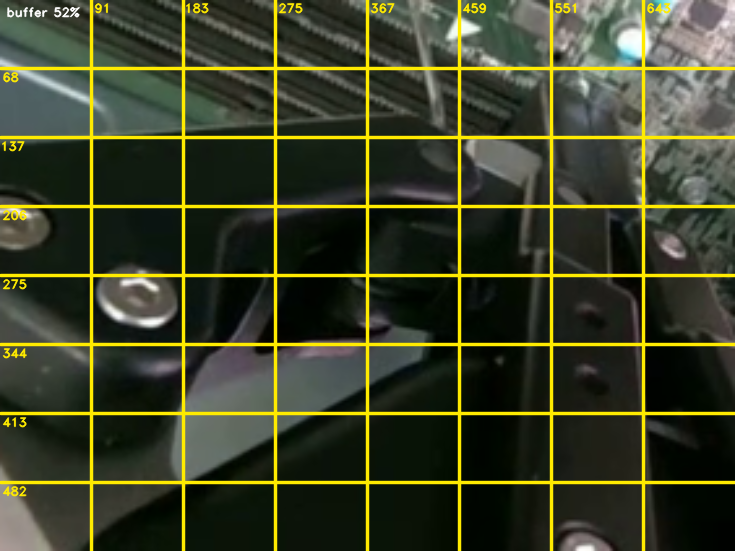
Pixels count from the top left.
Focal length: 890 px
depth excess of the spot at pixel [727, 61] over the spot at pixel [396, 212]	9.6 centimetres
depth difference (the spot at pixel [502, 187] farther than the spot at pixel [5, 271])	4.8 centimetres
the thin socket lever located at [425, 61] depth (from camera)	20.9 centimetres
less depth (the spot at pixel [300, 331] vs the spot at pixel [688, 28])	the spot at pixel [300, 331]
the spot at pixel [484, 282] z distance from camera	11.4 centimetres
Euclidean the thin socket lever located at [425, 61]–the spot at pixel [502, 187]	9.5 centimetres
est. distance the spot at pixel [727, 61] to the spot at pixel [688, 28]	1.3 centimetres
